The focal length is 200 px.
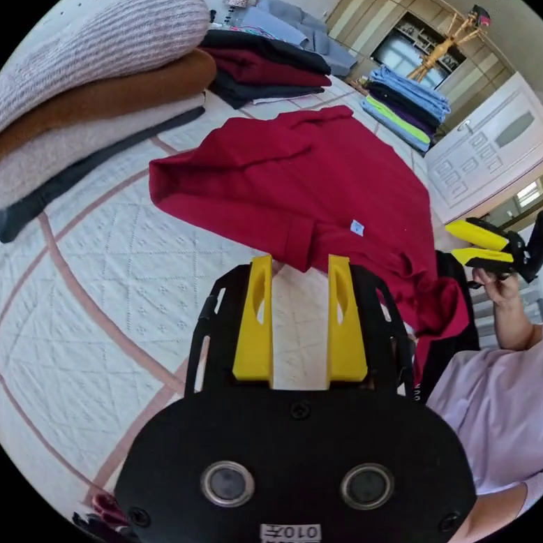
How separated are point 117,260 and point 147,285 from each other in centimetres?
4.4

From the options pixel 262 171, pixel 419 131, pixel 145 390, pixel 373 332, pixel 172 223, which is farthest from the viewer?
pixel 419 131

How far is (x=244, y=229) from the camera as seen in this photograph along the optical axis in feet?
0.67

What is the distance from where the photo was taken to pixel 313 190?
0.28 meters

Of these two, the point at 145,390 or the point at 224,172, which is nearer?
the point at 145,390

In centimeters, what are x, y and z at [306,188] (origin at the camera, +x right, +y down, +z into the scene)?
(5.2, -12.8, 28.1)

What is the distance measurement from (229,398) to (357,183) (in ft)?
1.32

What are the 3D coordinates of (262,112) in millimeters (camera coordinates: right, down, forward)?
(-29, -338, 337)

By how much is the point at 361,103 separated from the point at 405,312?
96.0cm

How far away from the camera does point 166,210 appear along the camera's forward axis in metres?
0.20

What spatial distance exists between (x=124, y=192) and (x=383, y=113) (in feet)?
3.33

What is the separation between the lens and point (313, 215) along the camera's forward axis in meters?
0.27

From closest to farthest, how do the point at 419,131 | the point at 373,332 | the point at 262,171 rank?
the point at 373,332
the point at 262,171
the point at 419,131

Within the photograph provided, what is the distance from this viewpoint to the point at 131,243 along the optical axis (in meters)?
0.18

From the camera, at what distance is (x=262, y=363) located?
0.07 meters

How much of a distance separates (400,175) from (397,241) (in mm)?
290

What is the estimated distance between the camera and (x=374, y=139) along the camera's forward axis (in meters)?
0.49

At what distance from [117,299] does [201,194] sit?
0.15 metres

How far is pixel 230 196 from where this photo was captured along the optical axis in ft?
0.76

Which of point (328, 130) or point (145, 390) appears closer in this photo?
point (145, 390)

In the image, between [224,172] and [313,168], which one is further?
[313,168]

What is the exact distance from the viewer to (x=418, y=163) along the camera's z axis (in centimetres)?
62.2

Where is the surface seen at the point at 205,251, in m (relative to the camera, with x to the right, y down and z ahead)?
(-0.071, -0.021, 0.204)
